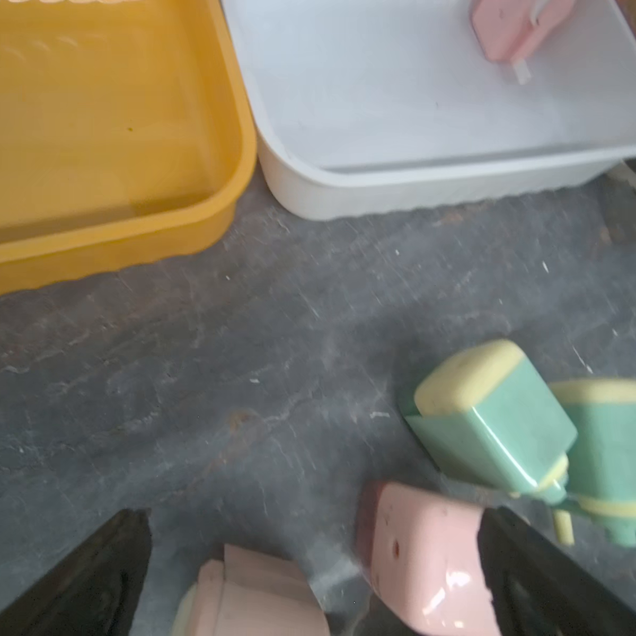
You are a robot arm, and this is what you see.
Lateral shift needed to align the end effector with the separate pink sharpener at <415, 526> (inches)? Right 2.0 inches
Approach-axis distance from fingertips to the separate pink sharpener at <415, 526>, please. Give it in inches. 1.8 inches
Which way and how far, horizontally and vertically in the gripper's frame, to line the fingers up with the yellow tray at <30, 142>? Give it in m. Left 0.194 meters, up 0.081 meters
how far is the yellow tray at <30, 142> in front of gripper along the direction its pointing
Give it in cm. 20.9 centimeters
